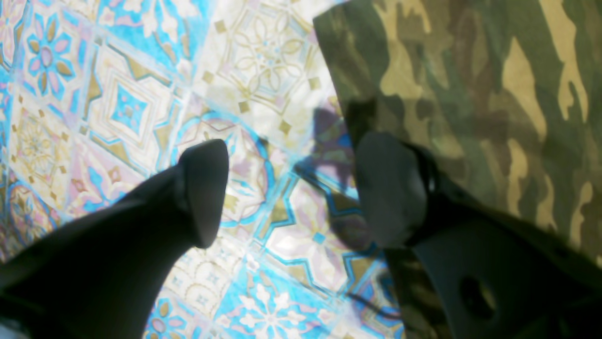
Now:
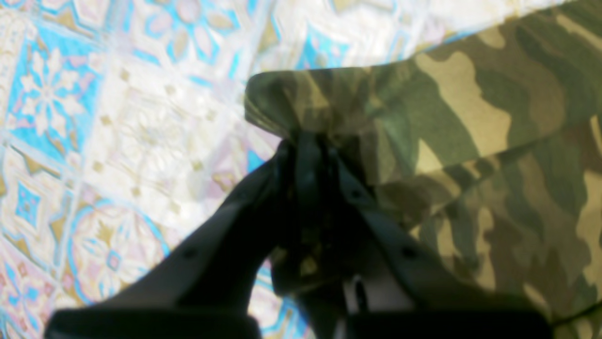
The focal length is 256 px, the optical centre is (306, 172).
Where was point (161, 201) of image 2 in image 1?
[270, 119]
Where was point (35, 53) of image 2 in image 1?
out of view
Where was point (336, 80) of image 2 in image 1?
out of view
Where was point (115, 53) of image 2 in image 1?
out of view
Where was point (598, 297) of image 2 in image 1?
out of view
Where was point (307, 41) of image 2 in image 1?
out of view
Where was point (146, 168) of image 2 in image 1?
[258, 83]
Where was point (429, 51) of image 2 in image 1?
out of view
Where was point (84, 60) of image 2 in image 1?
out of view
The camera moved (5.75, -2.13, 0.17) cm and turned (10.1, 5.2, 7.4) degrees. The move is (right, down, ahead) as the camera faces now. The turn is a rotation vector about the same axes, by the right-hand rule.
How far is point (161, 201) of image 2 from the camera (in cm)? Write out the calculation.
Same point in image 1: (270, 119)
Lens distortion: small
Corrected for the turn = (270, 119) rotated by (-10.1, -5.2, -7.4) degrees = (243, 171)
Shift in x = 243 − 161 = 82 px
Pixels from centre = 243 − 306 = -63 px
Depth = (focal length × move right − pixels from centre × move ahead) ÷ shift = (256 × 5.75 − (-63) × 0.17) ÷ 82 = (1472 − (-10.71)) ÷ 82 = 1482.71 ÷ 82 = 18.1 cm
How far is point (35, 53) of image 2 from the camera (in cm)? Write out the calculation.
Same point in image 1: out of view, so can't triangulate
Estimated depth ≈ 18.6 cm
